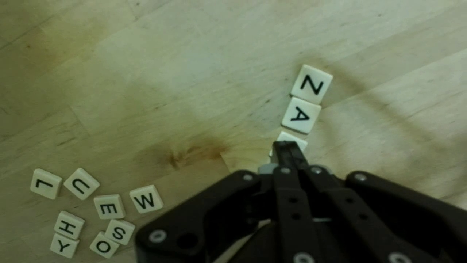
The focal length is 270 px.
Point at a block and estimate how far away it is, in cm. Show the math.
Location: (302, 112)
Endpoints: (286, 110), (315, 121)
Apparent span = √((315 - 286)² + (121 - 110)²) = 31 px
True span ≈ 1.9 cm
Depth = focal length × true span / apparent span = 270 × 1.9 / 31 = 16.5 cm
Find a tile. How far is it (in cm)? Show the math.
Location: (313, 80)
Endpoints: (305, 100), (318, 69)
Apparent span = √((318 - 305)² + (100 - 69)²) = 34 px
True span ≈ 1.9 cm
Depth = focal length × true span / apparent span = 270 × 1.9 / 34 = 15.1 cm
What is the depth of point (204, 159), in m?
0.18
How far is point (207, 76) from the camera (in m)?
0.16
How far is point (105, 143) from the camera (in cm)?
18.1
